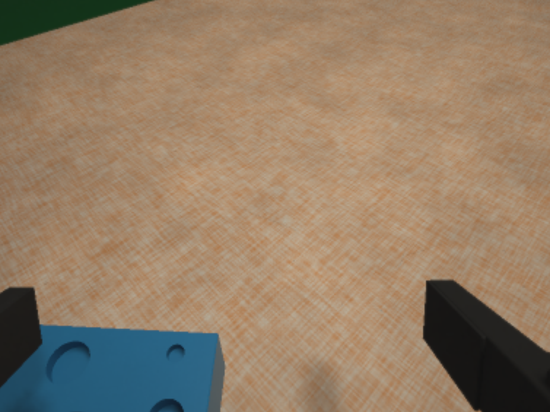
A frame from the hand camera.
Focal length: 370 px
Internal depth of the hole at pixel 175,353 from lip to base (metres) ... 0.004
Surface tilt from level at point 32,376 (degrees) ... 0
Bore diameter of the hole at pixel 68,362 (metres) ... 0.015
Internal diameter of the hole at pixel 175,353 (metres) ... 0.007
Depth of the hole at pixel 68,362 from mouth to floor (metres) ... 0.005
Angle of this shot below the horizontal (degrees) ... 47
